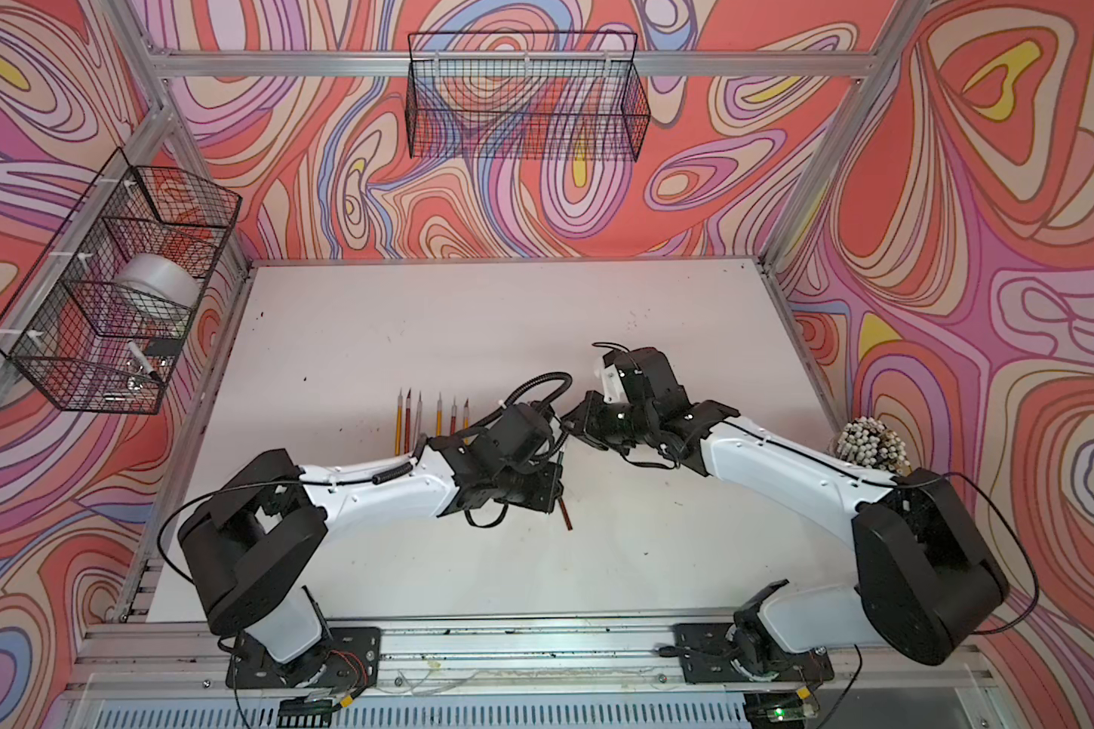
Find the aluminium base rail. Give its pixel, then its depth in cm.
(582, 671), 74.6 cm
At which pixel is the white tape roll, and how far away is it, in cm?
(155, 281), 75.7 cm
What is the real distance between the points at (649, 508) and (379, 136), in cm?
81.0
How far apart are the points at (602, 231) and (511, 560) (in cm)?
70.8
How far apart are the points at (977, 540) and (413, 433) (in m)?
0.732
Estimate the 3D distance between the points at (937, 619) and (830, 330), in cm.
74.5
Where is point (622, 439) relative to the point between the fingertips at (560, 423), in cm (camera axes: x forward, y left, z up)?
-11.9, -6.8, 0.2
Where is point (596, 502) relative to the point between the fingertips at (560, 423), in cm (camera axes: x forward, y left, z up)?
2.5, -6.2, -13.2
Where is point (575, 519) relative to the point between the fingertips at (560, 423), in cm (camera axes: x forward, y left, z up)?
1.4, -2.6, -15.6
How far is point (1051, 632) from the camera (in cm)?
65.6
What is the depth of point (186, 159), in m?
1.031
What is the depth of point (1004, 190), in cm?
70.1
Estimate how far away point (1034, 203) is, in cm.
66.6
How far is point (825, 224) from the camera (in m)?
1.075
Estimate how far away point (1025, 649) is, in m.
0.688
